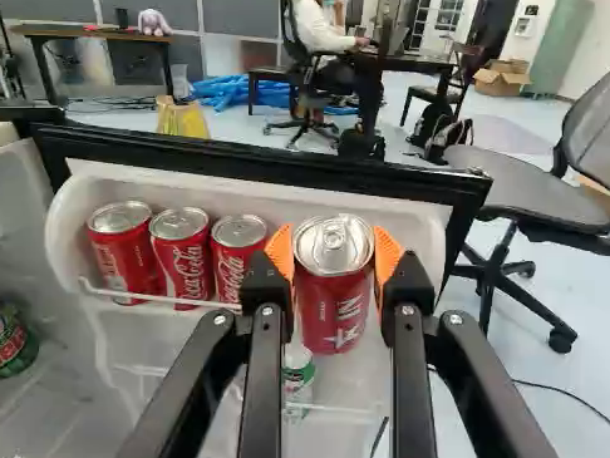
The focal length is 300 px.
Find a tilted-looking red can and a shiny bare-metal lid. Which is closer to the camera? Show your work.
Tilted-looking red can: pixel (118, 225), depth ~ 28.8 cm
Shiny bare-metal lid: pixel (333, 245), depth ~ 17.5 cm
Depths: 17.5 < 28.8
Closer: shiny bare-metal lid
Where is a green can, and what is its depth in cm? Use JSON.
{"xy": [4, 344], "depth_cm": 41.1}
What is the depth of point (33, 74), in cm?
252.5
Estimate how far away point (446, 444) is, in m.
0.789
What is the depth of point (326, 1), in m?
2.146
